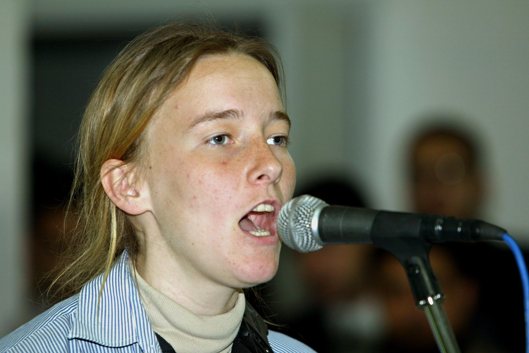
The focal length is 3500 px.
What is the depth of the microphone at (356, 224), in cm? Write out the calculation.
Edges: (284, 242), (501, 228)
Physical size parallel to the image plane ≈ 20.3 cm
Size in the image = √((501 − 284)² + (242 − 228)²) = 217 px
Depth = focal length × physical size ÷ size in the image = 3500 × 20.3 ÷ 217 = 327.4 cm
